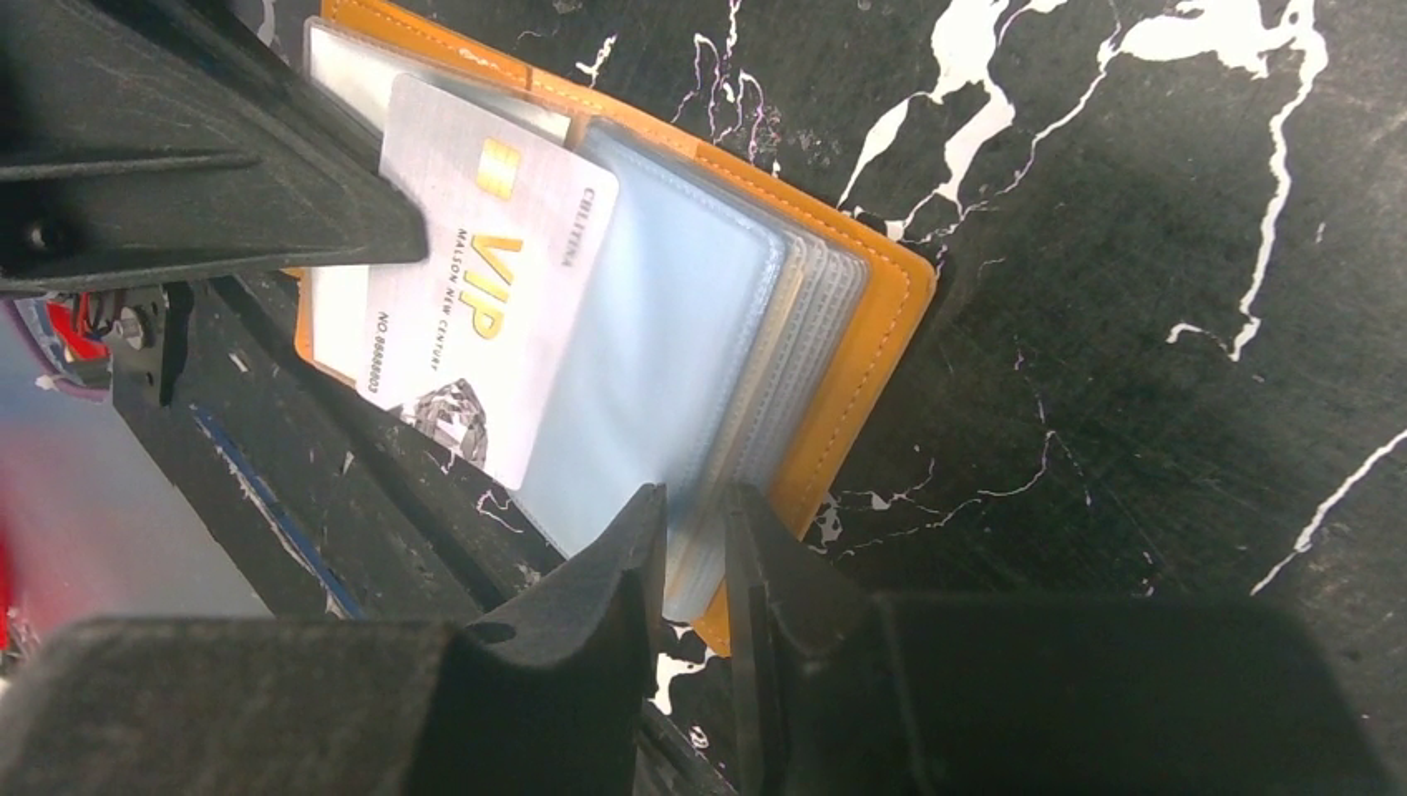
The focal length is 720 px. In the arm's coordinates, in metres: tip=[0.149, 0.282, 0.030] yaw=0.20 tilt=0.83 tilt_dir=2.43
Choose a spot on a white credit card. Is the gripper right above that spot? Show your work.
White credit card: pixel (472, 310)
Spot straight below the gripper: (695, 497)
Error right in the image ≈ -0.057 m
Error up in the image ≈ 0.035 m
Image right, in the arm's axes = (cos(yaw), sin(yaw)) = (cos(0.20), sin(0.20)) = (0.980, 0.199)
Image up, in the arm's axes = (-sin(yaw), cos(yaw)) = (-0.199, 0.980)
Move = error right · image right + error up · image up = -0.057 · (0.980, 0.199) + 0.035 · (-0.199, 0.980) = (-0.063, 0.023) m
Goal = tip + move = (0.149, 0.282) + (-0.063, 0.023) = (0.086, 0.305) m
Length of the move = √((-0.063)² + 0.023²) = 0.067 m
Lined up (within 0.02 m)? 0.067 ≥ 0.02, so no
